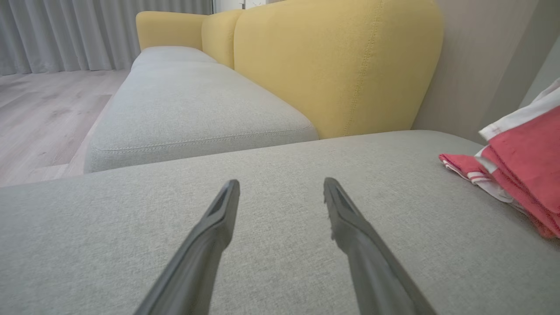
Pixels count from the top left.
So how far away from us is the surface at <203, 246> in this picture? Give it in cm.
6.9 centimetres
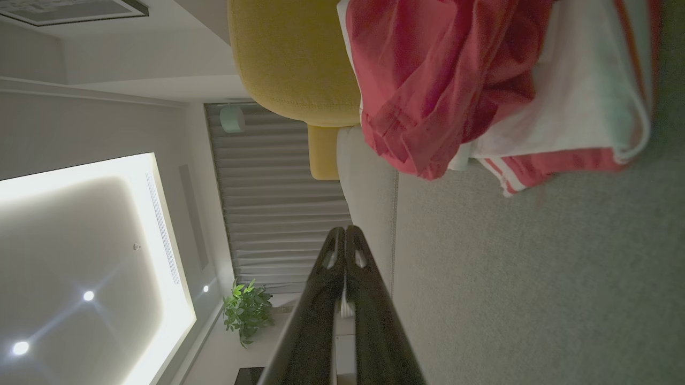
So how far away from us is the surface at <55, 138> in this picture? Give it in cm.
180.2 centimetres
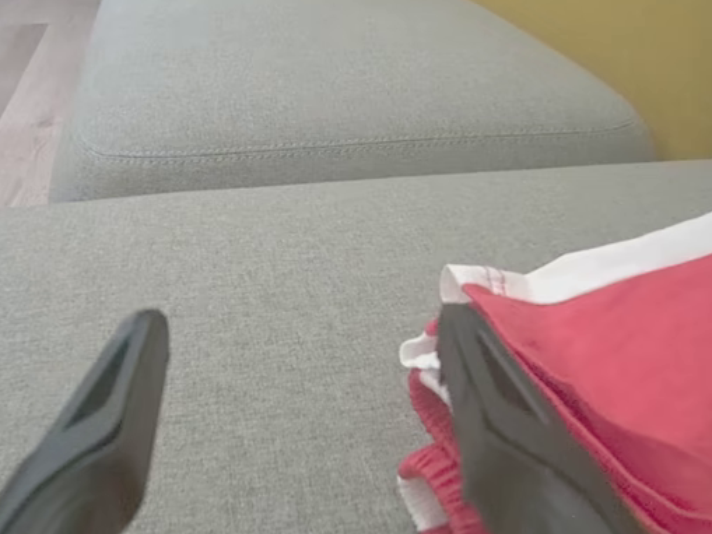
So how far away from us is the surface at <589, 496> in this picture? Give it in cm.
7.4 centimetres
